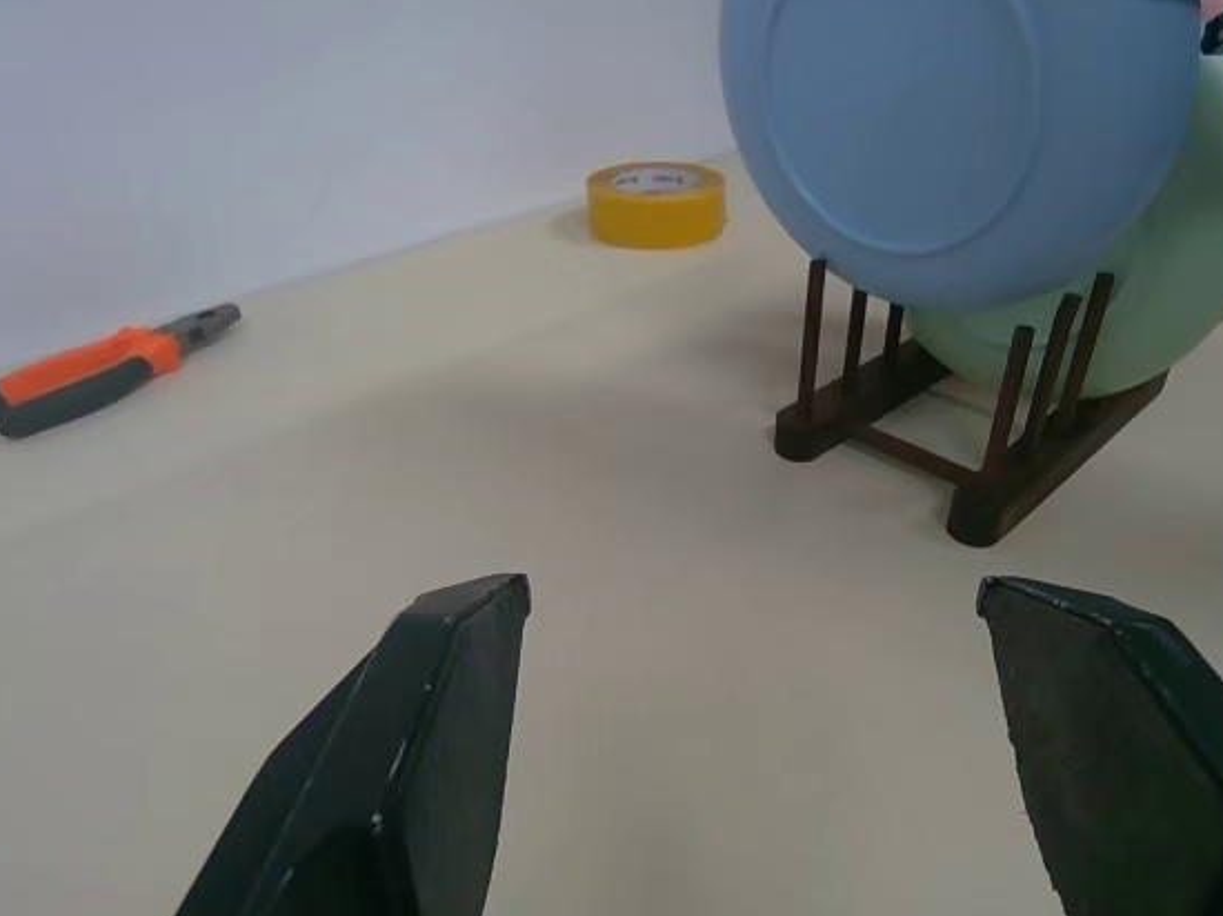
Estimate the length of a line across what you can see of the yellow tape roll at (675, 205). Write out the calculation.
Real size ≈ 10.0 cm
Edge pixels: (590, 205), (723, 205)
Size in the image = 723 − 590 = 133 px
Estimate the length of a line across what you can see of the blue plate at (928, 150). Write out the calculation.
Real size ≈ 15.5 cm
Edge pixels: (741, 150), (1177, 150)
Size in the image = 1177 − 741 = 436 px
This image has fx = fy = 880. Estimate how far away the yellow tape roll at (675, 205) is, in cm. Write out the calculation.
Distance = focal length × real size ÷ size in the image = 880 × 10.0 ÷ 133 = 66.2 cm
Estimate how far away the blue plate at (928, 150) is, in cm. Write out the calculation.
Distance = focal length × real size ÷ size in the image = 880 × 15.5 ÷ 436 = 31.3 cm
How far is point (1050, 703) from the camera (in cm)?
8.7
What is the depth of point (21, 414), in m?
0.420
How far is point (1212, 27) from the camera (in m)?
0.279
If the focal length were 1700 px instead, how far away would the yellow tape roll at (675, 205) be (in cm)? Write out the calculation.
Distance = focal length × real size ÷ size in the image = 1700 × 10.0 ÷ 133 = 127.8 cm
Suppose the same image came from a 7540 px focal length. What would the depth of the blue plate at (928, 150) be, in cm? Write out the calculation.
Distance = focal length × real size ÷ size in the image = 7540 × 15.5 ÷ 436 = 268.1 cm
